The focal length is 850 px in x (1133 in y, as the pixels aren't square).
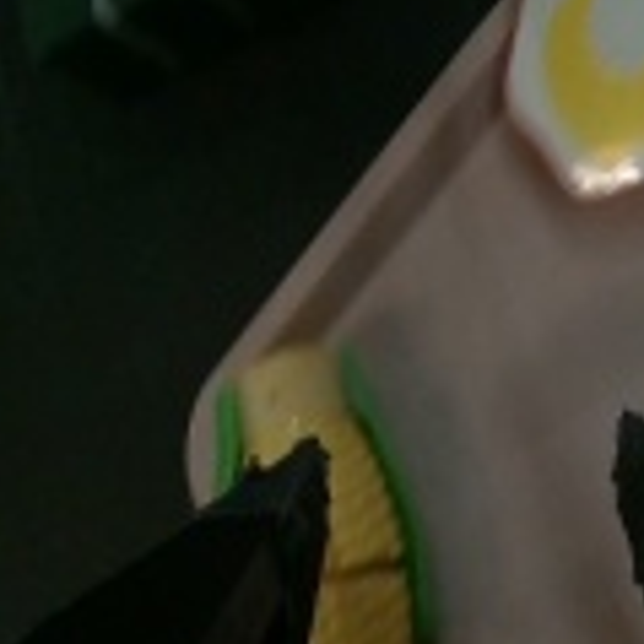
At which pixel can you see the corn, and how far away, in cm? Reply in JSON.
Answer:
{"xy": [332, 641], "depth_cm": 18.0}

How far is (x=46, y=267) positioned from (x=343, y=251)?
4.00 inches

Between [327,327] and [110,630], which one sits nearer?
[110,630]

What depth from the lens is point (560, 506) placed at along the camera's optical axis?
192 millimetres

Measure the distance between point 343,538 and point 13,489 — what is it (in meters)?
0.12

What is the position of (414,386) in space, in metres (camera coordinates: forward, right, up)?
(0.210, 0.023, -0.012)

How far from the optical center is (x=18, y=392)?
26.5 centimetres

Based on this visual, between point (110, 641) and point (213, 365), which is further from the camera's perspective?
point (213, 365)

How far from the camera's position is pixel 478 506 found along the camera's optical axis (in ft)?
0.66

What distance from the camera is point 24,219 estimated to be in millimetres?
270

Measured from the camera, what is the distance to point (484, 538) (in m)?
0.20

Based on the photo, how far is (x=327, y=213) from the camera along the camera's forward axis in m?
0.23

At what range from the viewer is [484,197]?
20.7 centimetres

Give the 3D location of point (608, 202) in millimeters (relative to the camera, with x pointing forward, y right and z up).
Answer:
(194, 67, 21)

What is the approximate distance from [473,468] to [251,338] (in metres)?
0.06

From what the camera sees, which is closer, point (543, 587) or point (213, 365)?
point (543, 587)

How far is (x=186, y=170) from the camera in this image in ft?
0.81
